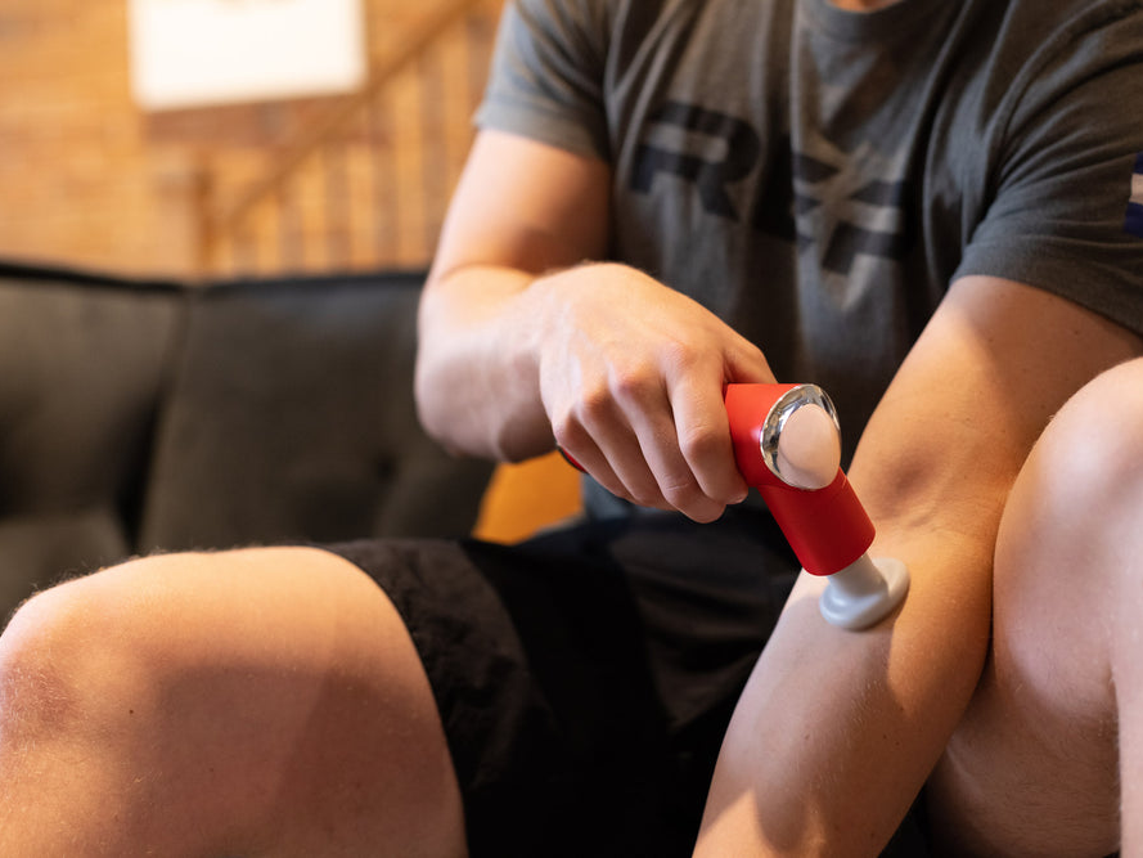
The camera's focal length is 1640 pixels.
Of the red massage gun @ x=813, y=495 and the couch cushion @ x=301, y=421, the camera is farther from the couch cushion.
